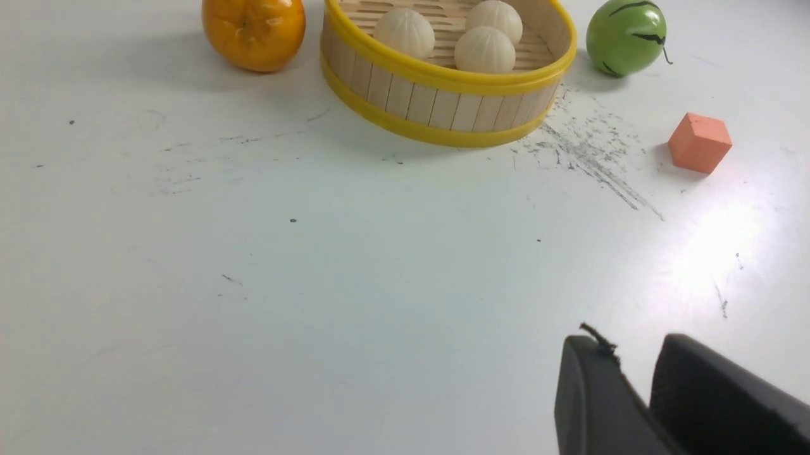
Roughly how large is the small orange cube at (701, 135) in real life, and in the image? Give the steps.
Actual size: about 4.8 cm
Opposite edges: (693, 170), (706, 117)
Size in the image = sqrt((706 - 693)^2 + (170 - 117)^2) = 55 px
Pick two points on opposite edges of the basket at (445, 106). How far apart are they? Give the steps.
Actual size: about 20.1 cm
Opposite edges: (323, 73), (564, 73)
Size in the image = 564 - 323 = 241 px
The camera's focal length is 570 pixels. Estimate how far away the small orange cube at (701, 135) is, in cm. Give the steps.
Distance = focal length * actual size / size in the image = 570 * 4.8 / 55 = 49.7 cm
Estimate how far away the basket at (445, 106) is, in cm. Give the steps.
Distance = focal length * actual size / size in the image = 570 * 20.1 / 241 = 47.5 cm
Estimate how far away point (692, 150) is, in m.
0.498
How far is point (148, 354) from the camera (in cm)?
30.8
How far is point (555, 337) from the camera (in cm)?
36.4
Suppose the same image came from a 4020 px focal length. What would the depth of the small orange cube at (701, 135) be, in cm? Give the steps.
Distance = focal length * actual size / size in the image = 4020 * 4.8 / 55 = 350.8 cm
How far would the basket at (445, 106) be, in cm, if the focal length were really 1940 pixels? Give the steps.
Distance = focal length * actual size / size in the image = 1940 * 20.1 / 241 = 161.8 cm
